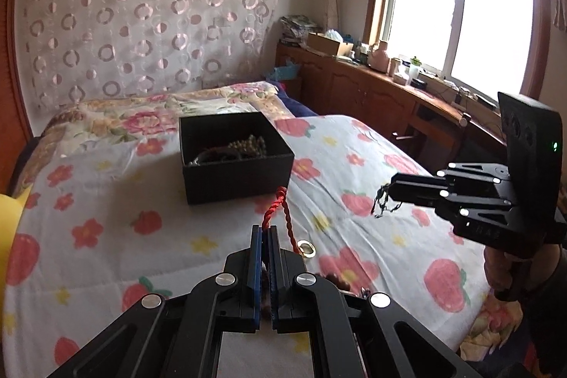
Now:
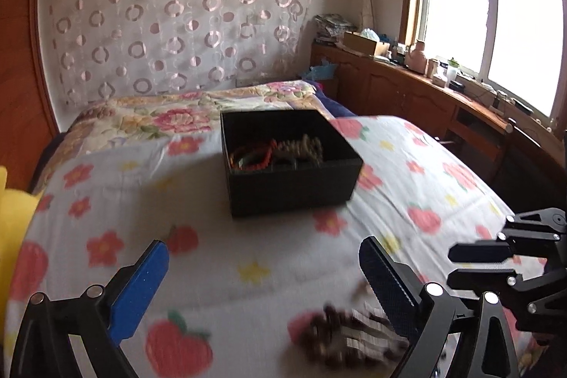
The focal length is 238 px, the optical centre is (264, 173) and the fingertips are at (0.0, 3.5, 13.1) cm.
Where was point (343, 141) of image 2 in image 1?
[280, 139]
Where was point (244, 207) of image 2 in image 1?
[194, 195]
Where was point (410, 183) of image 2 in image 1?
[348, 172]
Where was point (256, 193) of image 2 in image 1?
[204, 183]
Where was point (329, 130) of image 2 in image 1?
[271, 130]
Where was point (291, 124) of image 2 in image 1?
[239, 126]
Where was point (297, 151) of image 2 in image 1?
[244, 148]
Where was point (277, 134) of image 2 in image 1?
[227, 135]
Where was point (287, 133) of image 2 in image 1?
[236, 134]
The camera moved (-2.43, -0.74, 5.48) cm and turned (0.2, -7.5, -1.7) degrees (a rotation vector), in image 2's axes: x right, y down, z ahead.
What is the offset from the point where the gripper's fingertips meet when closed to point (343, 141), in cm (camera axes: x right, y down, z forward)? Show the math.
In image 1: (280, 139)
Lens distortion: too large to triangulate
Depth: about 24.5 cm
Right of the camera: about 8.4 cm
Down from the camera: about -3.5 cm
Offset = (right, down, depth) - fingertips = (8.4, -3.5, 24.5) - (0.0, 3.5, 13.1) = (8.4, -7.0, 11.4) cm
Between the fingers? no
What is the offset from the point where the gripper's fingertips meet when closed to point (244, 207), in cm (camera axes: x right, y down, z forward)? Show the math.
In image 1: (194, 195)
Lens distortion: too large to triangulate
Depth: about 21.3 cm
Right of the camera = (x - centre x) * depth / focal length = (244 - 264) * 21.3 / 238 = -1.8 cm
Down from the camera = (y - centre y) * depth / focal length = (207 - 173) * 21.3 / 238 = 3.0 cm
Offset = (right, down, depth) - fingertips = (-1.8, 3.0, 21.3) - (0.0, 3.5, 13.1) = (-1.8, -0.5, 8.2) cm
Between the fingers? no
